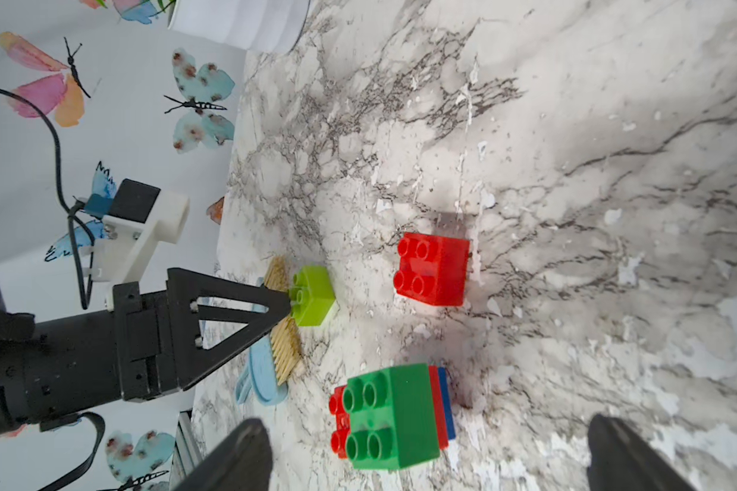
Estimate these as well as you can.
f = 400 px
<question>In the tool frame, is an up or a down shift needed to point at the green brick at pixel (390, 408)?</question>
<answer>down</answer>
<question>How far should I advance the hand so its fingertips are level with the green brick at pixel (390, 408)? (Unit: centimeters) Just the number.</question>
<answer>3.9</answer>
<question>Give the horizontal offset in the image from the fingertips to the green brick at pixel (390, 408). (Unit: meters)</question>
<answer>left by 0.011</answer>
